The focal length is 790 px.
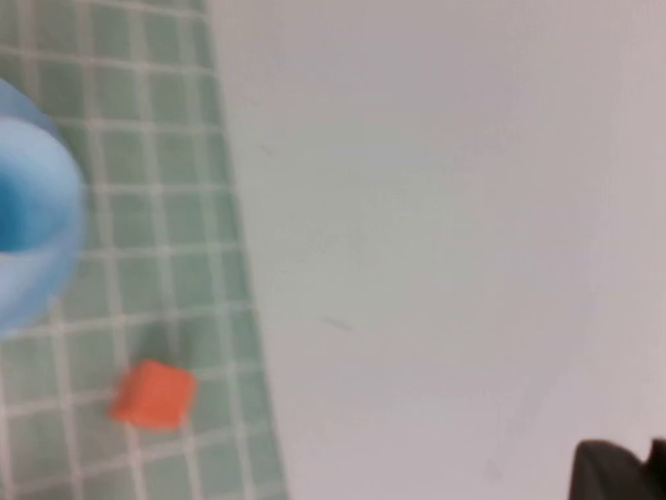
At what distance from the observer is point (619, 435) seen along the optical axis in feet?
1.30

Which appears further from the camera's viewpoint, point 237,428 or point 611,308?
point 237,428

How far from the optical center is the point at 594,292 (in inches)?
15.84

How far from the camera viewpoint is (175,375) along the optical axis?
514 mm

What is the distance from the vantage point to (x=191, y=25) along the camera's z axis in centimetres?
63.0

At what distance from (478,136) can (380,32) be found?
0.339 feet

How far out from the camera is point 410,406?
0.50 m

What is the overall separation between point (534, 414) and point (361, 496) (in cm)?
15.4

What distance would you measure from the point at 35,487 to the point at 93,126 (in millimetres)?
246

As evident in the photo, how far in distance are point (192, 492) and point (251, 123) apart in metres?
0.27

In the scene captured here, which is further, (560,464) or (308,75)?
(308,75)

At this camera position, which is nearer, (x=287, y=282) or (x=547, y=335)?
(x=547, y=335)

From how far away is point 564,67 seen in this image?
0.41 meters

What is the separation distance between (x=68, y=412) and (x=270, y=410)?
0.508ft

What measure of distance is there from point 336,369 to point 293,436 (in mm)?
74

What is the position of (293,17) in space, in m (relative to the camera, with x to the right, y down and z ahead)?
(-0.028, -0.162, 0.560)

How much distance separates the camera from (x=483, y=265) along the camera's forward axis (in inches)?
17.74

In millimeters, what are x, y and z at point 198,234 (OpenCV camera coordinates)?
(-102, -11, 594)

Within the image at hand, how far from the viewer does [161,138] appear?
59.2cm

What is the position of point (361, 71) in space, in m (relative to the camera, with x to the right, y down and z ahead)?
(0.018, -0.115, 0.514)

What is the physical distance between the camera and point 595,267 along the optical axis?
0.40 metres
